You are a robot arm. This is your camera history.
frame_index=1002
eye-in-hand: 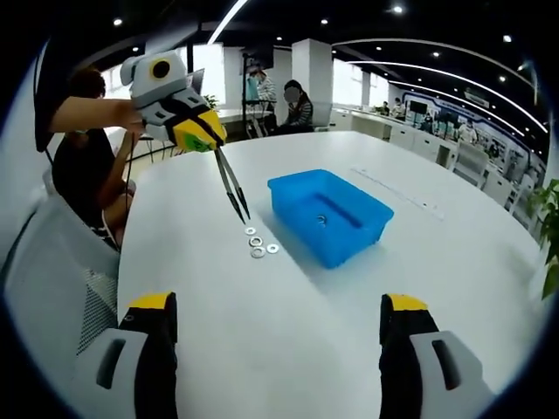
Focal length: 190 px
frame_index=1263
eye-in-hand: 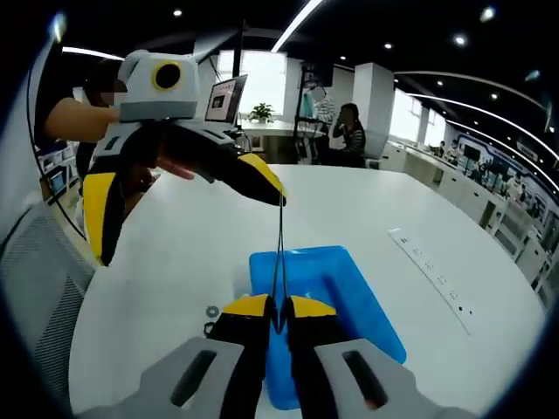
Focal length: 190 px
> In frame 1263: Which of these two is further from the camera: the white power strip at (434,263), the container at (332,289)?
the white power strip
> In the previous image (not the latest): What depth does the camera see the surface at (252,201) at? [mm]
approximately 341 mm
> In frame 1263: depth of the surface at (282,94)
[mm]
approximately 3652 mm
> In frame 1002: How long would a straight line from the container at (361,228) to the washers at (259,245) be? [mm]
approximately 136 mm
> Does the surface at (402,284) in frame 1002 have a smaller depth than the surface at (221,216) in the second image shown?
yes
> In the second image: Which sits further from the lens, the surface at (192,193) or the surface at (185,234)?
the surface at (192,193)
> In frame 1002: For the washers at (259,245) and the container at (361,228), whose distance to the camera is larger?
the washers
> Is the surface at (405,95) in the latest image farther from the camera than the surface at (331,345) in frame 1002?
yes
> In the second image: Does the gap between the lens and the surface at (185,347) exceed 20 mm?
yes
